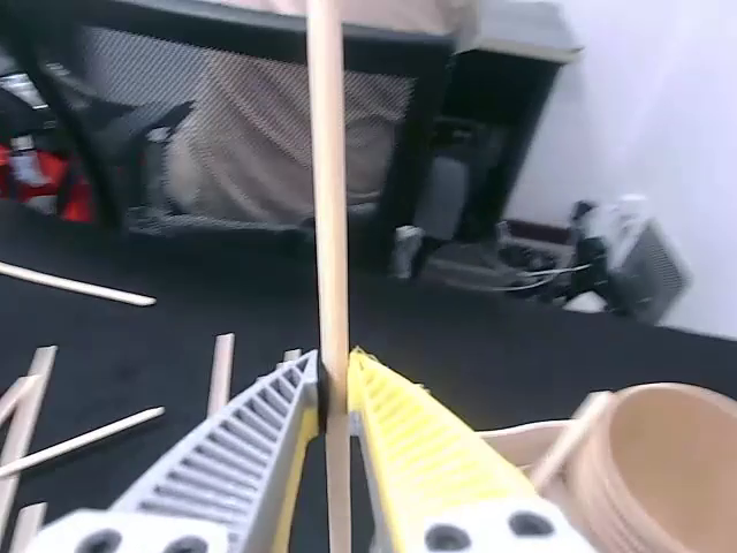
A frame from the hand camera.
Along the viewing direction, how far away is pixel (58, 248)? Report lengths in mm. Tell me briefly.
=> It's roughly 520 millimeters from the lens.
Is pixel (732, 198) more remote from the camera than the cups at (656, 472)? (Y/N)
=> Y
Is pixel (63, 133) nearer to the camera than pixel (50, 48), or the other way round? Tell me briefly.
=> Going with pixel (50, 48).
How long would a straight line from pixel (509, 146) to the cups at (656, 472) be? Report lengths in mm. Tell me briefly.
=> 1292 millimeters or so.
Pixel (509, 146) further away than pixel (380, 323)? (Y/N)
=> Y
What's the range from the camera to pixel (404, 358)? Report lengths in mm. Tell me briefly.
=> Its depth is about 469 millimeters.
